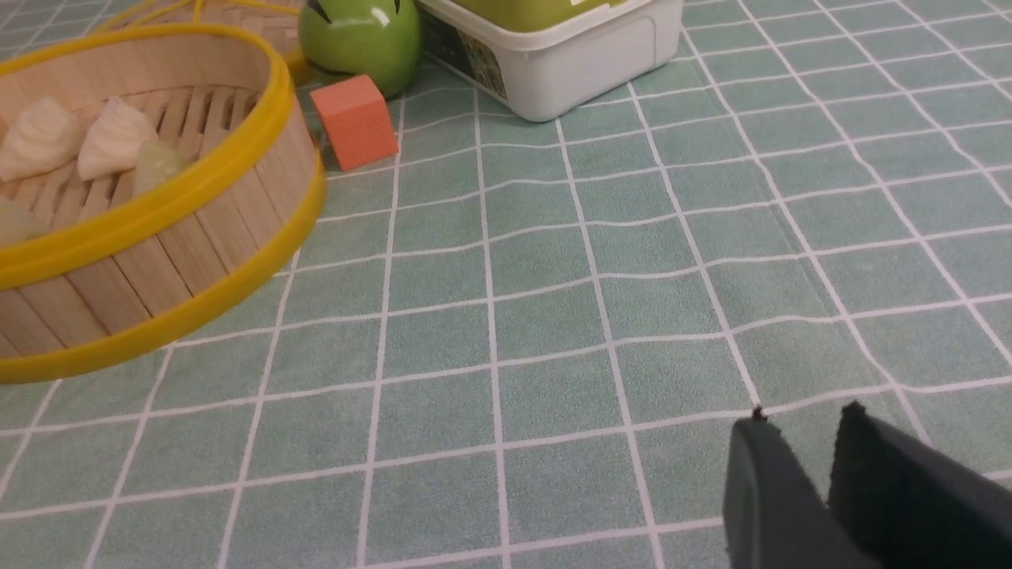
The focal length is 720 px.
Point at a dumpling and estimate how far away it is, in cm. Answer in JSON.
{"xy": [43, 137], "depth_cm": 39.8}
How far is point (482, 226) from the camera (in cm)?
36.2
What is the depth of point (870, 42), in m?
0.452
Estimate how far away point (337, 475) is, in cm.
26.4
